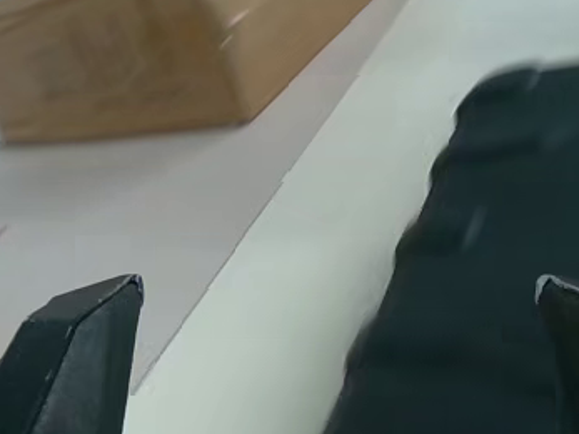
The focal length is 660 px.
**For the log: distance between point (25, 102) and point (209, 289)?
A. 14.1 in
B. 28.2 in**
A

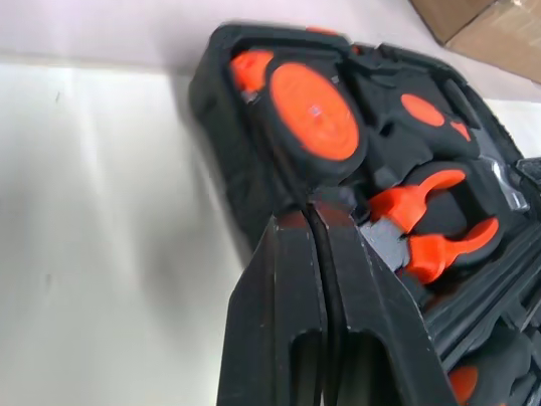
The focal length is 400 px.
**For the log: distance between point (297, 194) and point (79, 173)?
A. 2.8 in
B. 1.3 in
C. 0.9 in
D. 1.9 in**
A

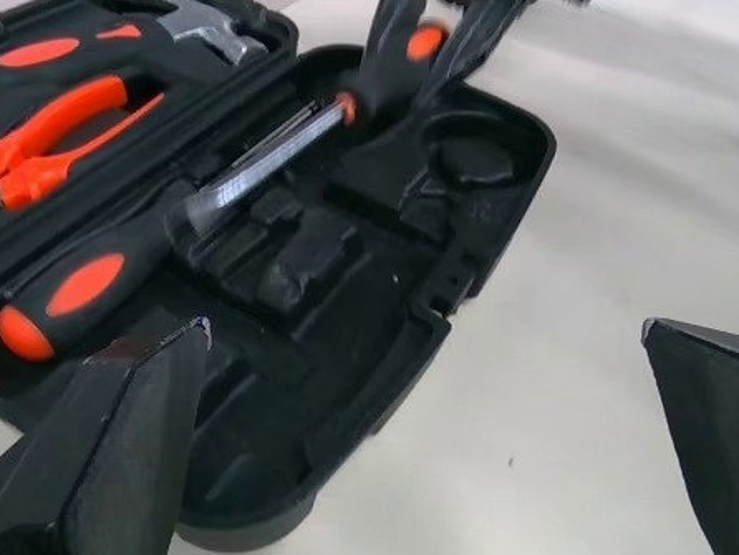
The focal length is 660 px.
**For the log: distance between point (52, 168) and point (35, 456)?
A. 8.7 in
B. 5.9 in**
A

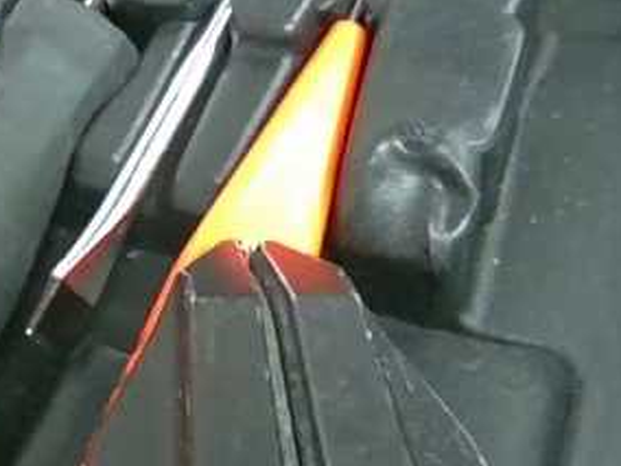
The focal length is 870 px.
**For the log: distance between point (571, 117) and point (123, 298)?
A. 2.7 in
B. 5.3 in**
A

